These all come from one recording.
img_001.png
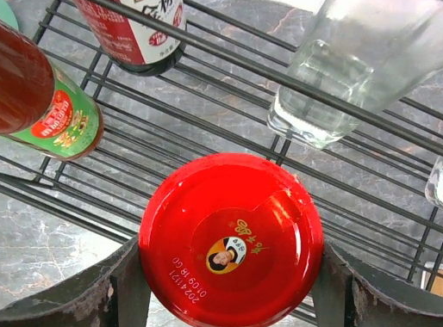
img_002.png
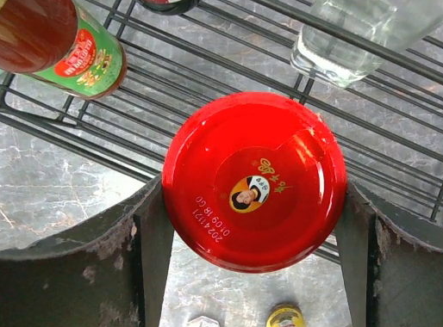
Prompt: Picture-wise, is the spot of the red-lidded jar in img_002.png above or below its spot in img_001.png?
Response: Above.

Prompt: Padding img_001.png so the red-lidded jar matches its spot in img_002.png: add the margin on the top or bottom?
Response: Bottom.

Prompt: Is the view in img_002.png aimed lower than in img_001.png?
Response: Yes.

